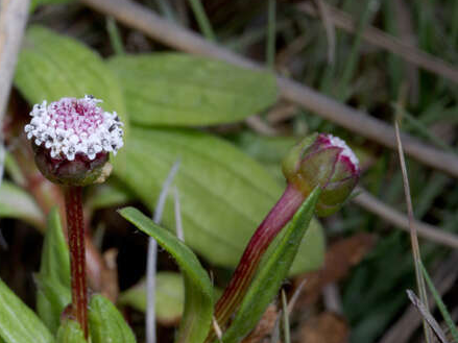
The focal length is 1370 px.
For my lab report, what is the width of the oval green leaf at [190, 90] (mm)?
=> About 7 millimetres.
distance from the oval green leaf at [190, 90] to the purple-tinged stem at [77, 254] (mm)?
=> About 42 millimetres.
